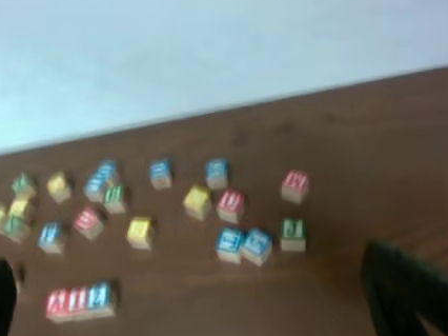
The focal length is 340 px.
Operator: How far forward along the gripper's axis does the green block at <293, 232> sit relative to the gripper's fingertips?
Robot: 29.4 centimetres
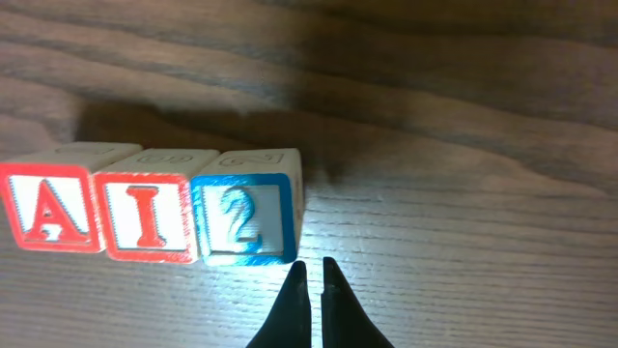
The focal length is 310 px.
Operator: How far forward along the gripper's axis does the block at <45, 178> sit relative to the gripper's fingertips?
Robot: 1.2 centimetres
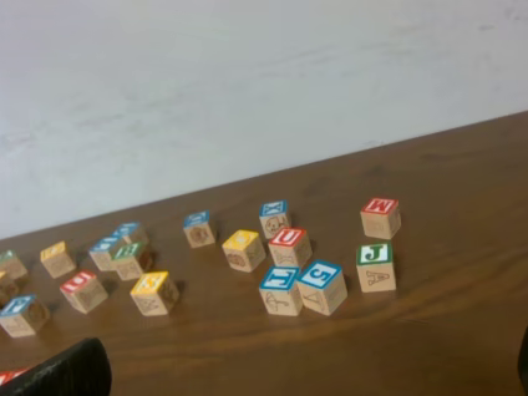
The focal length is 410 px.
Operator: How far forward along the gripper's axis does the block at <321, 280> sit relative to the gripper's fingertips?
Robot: 21.4 centimetres
